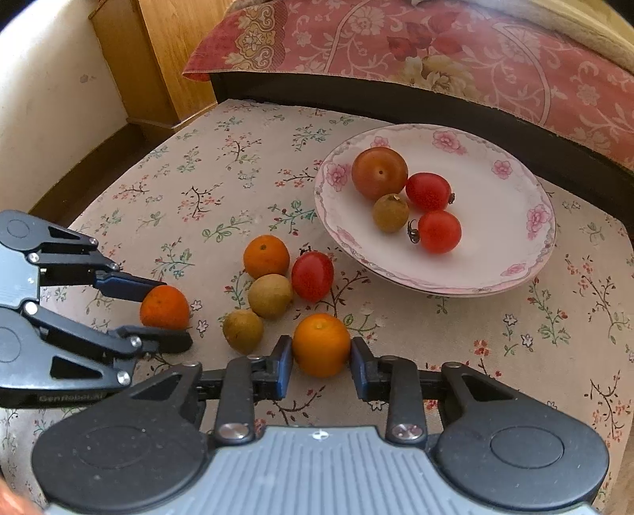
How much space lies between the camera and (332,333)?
0.13 m

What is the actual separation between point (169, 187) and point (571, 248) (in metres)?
0.40

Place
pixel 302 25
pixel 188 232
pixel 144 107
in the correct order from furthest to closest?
pixel 144 107
pixel 302 25
pixel 188 232

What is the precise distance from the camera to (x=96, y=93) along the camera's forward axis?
0.70 metres

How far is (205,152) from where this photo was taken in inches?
12.37

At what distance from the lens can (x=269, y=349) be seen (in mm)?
174

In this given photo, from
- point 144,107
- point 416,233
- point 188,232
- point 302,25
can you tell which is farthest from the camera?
point 144,107

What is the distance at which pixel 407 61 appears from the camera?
0.776 ft

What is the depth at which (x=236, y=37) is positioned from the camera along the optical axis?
1.039 feet

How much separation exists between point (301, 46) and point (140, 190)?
0.27 m

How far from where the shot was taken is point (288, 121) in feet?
1.08

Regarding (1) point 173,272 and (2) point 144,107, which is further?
(2) point 144,107

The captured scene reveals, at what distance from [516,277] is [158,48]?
33.90 inches

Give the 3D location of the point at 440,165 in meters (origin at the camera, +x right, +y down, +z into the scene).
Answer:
(0.107, -0.097, 0.236)

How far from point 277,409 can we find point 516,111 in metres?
0.32

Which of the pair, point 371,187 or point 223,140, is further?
point 223,140

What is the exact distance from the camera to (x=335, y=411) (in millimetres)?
149

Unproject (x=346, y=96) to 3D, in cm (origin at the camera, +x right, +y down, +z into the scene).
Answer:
(3.2, -21.2, 30.6)

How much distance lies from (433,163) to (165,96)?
0.76m

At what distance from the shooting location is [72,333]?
10.1 cm

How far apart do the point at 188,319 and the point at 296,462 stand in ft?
0.51

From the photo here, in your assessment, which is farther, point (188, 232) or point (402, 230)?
point (188, 232)

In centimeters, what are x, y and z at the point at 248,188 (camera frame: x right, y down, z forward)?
(-6.6, -8.0, 26.2)
